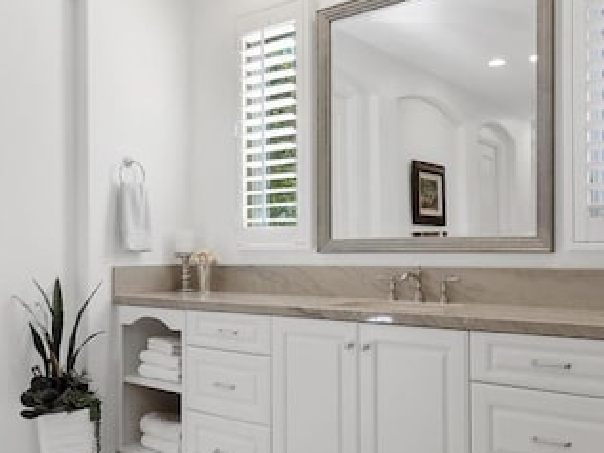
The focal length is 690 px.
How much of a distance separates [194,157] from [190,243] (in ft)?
1.74

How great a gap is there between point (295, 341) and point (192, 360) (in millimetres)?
618

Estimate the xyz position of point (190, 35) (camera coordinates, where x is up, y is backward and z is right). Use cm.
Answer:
(109, -396, -64)

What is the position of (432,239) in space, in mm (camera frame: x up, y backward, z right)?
(-59, -2956, 556)

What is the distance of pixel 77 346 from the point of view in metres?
3.36

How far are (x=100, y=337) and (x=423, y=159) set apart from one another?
1.80 meters

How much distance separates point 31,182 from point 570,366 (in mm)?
2453

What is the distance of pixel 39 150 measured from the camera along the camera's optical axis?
128 inches

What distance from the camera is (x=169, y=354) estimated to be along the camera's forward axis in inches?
128

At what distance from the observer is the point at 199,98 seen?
390 centimetres

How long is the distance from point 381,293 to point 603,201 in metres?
1.01

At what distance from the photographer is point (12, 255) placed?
10.3 feet

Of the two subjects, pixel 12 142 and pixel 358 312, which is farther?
pixel 12 142

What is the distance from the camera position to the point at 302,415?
8.92 feet

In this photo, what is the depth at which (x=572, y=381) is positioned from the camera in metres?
2.09

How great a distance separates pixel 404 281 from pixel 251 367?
2.49 feet

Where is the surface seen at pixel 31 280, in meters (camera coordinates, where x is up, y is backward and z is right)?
(-0.25, -3.20, -1.27)

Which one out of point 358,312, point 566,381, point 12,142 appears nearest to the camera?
point 566,381

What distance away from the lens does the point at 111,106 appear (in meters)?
3.50

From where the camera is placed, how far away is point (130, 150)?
3590 mm

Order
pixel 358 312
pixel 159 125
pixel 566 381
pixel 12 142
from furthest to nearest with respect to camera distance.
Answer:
pixel 159 125 → pixel 12 142 → pixel 358 312 → pixel 566 381

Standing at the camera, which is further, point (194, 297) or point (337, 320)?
point (194, 297)

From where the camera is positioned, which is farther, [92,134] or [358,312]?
[92,134]
